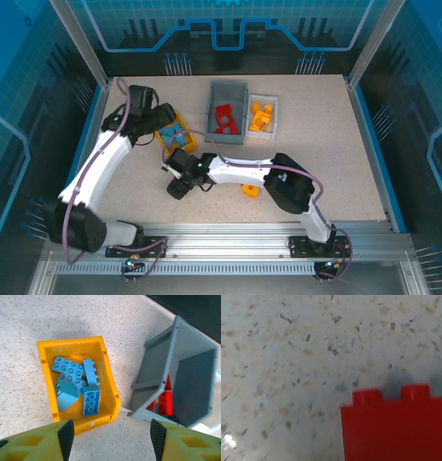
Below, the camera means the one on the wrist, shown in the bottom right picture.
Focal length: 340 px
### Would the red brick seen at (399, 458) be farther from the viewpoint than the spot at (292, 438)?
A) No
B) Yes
A

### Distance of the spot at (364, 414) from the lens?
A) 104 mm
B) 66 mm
A

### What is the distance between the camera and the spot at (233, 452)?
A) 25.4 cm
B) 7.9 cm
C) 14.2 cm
C

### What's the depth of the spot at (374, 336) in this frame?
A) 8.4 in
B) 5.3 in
B

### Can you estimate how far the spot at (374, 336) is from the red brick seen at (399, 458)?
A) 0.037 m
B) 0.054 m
B

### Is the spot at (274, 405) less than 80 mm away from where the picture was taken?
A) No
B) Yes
A

